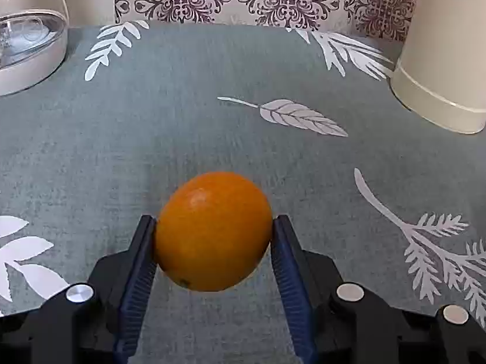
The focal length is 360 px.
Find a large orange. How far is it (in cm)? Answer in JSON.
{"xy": [214, 231], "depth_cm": 10.5}
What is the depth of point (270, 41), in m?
0.418
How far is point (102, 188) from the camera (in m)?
0.219
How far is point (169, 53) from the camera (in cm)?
37.9
